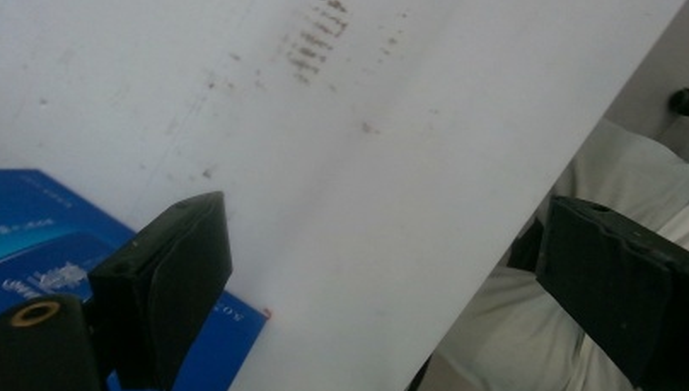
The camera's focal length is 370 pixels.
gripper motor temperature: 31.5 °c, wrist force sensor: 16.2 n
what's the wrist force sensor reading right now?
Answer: 16.2 n
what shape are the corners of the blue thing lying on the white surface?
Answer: they're fairly square, like the corners of a flat rectangle.
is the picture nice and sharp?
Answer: not really, it looks a bit soft and grainy with fairly dull lighting.
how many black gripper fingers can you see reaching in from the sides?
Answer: there are two, one on the left and one on the right.
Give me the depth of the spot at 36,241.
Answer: roughly 9.5 inches
